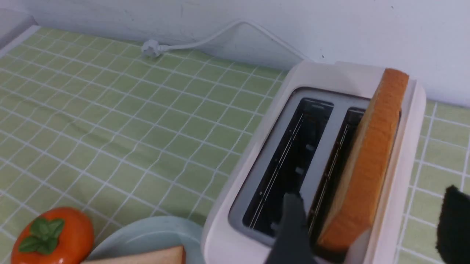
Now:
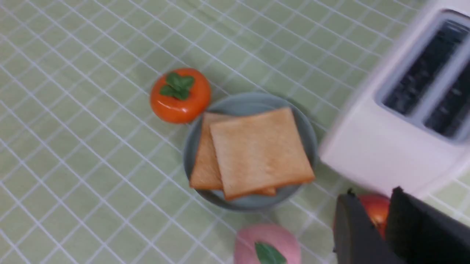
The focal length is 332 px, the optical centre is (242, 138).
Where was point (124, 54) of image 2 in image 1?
[5, 201]
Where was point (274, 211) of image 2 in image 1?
out of view
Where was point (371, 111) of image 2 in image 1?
[228, 238]
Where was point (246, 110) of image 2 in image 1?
[139, 243]
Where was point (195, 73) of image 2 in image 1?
[68, 212]
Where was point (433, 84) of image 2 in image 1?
[303, 183]
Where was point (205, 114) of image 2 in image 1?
[83, 262]
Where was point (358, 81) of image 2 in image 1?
hidden
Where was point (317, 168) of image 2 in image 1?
out of view
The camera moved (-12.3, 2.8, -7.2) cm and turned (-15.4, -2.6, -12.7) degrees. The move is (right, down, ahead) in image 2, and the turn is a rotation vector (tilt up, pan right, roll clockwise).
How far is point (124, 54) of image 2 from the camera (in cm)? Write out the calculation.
In image 1: (5, 201)
Lens distortion: small
Corrected for the turn = (5, 201) rotated by (15.4, 2.6, 12.7) degrees = (28, 60)
Shift in x = 28 - 124 = -96 px
Pixels from centre = 28 - 242 = -214 px
Depth = (focal length * move right - pixels from centre * move ahead) / shift = (332 * (-12.3) - (-214) * (-7.2)) / (-96) = (-4083.6 - 1540.8) / (-96) = -5624.4 / (-96) = 58.6 cm
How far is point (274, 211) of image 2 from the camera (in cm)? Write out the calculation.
In image 1: out of view, so can't triangulate
Estimated depth ≈ 44.1 cm
